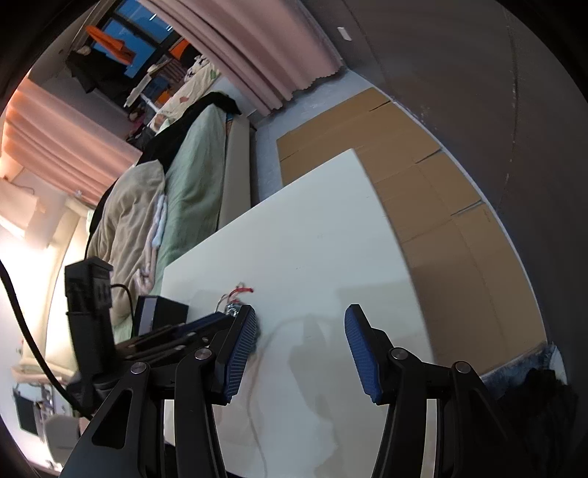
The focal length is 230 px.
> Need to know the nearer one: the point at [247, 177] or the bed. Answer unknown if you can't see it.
The bed is nearer the lens.
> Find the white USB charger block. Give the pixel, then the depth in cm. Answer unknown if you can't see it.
unknown
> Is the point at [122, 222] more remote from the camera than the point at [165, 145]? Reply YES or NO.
NO
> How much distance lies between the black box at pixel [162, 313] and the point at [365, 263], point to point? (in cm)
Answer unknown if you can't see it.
Estimated: 29.4 centimeters.
